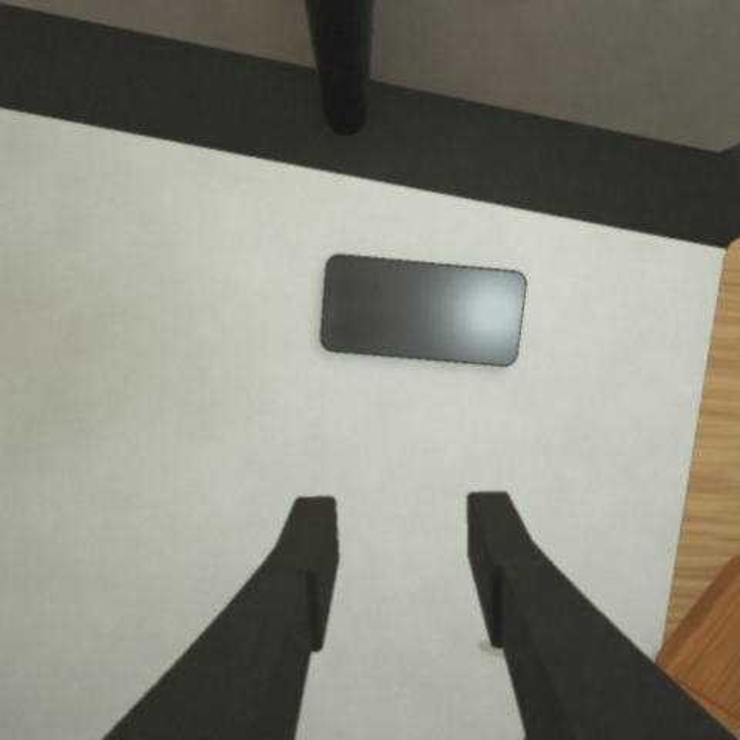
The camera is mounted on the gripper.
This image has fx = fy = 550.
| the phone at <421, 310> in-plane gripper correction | Right: 1.8 cm and up: 2.5 cm |
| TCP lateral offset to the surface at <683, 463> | Right: 22.1 cm |
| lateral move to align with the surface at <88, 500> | Left: 22.5 cm |
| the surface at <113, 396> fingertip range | 33.9 cm |
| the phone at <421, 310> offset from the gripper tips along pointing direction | 27.9 cm |
